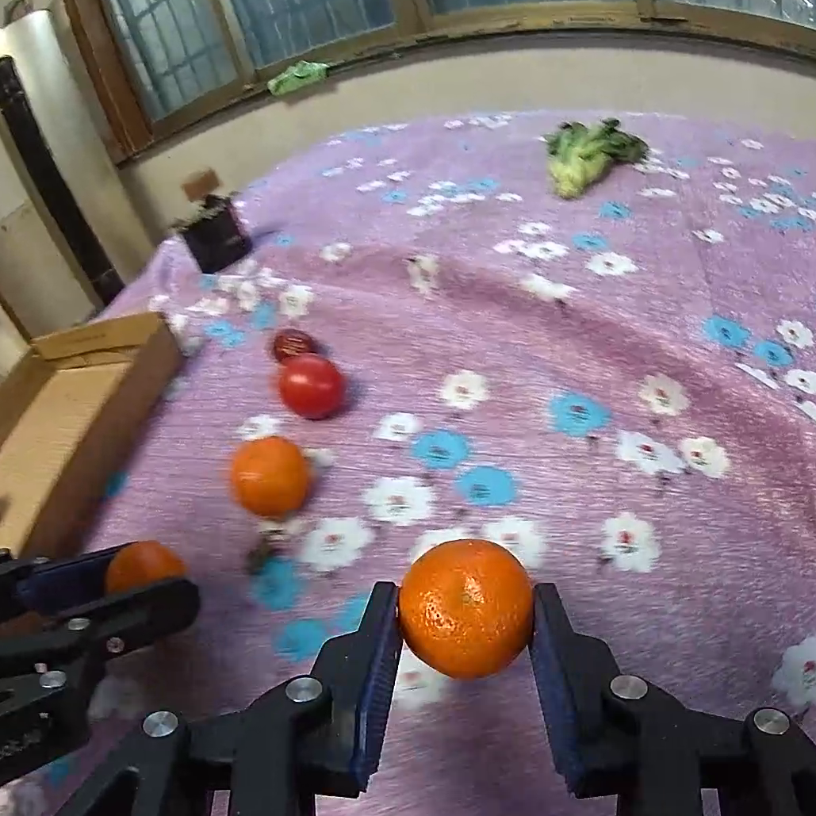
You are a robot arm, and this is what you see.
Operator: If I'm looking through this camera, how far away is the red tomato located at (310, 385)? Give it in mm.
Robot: Close to 203 millimetres.
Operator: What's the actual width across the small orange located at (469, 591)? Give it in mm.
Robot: 30 millimetres
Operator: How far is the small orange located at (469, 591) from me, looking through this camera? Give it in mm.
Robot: Somewhere near 103 millimetres.
